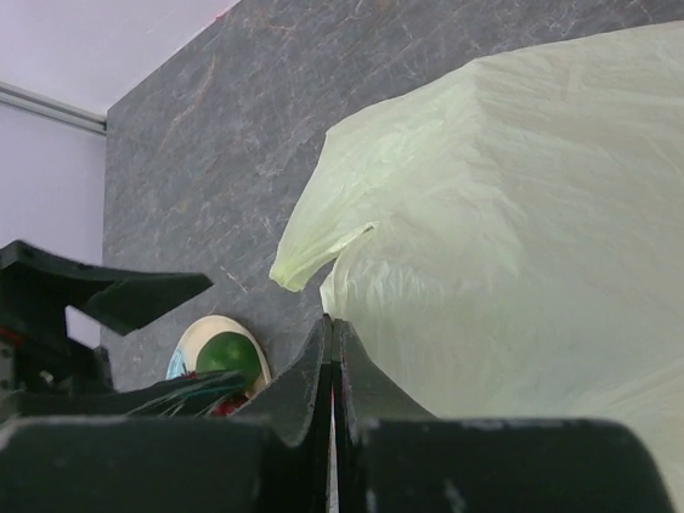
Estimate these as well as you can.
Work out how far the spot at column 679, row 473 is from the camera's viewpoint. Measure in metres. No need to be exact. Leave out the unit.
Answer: 0.29
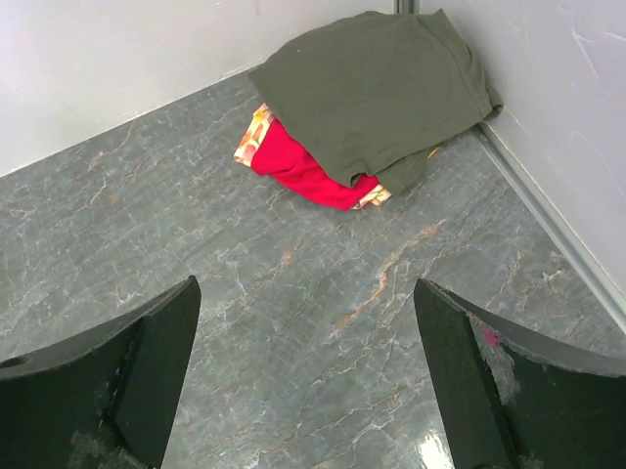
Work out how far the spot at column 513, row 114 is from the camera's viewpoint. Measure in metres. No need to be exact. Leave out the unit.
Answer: 0.45
